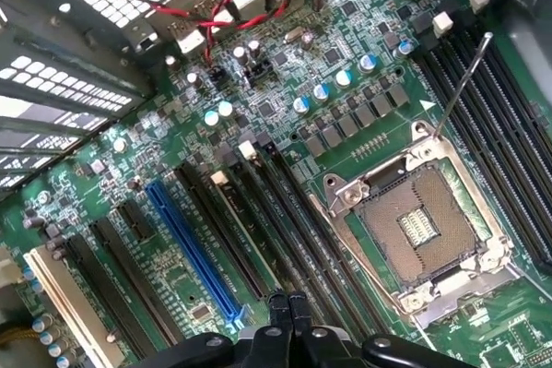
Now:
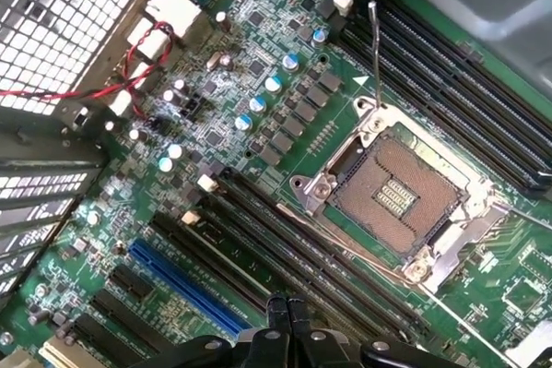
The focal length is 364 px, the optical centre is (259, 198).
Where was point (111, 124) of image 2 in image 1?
[172, 59]
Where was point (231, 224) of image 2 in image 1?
[254, 198]
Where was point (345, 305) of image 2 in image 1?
[333, 311]
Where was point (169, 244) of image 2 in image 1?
[185, 196]
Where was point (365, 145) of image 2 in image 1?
[408, 168]
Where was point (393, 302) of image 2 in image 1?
[379, 323]
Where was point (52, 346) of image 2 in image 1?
[38, 254]
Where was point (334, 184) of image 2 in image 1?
[366, 195]
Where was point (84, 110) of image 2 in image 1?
[153, 35]
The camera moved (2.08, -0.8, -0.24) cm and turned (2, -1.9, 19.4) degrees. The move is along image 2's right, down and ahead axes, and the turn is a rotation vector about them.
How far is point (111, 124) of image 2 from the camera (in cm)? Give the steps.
Match in image 1: (172, 59)
Lens distortion: small
Corrected for the turn = (172, 59) rotated by (-2, 1.9, -19.4) degrees = (147, 108)
Disparity in x = 147 - 111 = 36 px
Pixels from centre = 147 - 259 = -112 px
Depth = (focal length * move right - pixels from centre * move ahead) / disparity = (364 * 2.08 - (-112) * (-0.24)) / 36 = (757.12 - 26.88) / 36 = 730.24 / 36 = 20.3 cm
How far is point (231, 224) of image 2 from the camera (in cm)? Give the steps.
Match in image 1: (254, 198)
Lens distortion: small
Corrected for the turn = (254, 198) rotated by (-2, 1.9, -19.4) degrees = (268, 210)
Disparity in x = 268 - 231 = 37 px
Pixels from centre = 268 - 259 = 9 px
Depth = (focal length * move right - pixels from centre * move ahead) / disparity = (364 * 2.08 - 9 * (-0.24)) / 37 = (757.12 - (-2.16)) / 37 = 759.28 / 37 = 20.5 cm
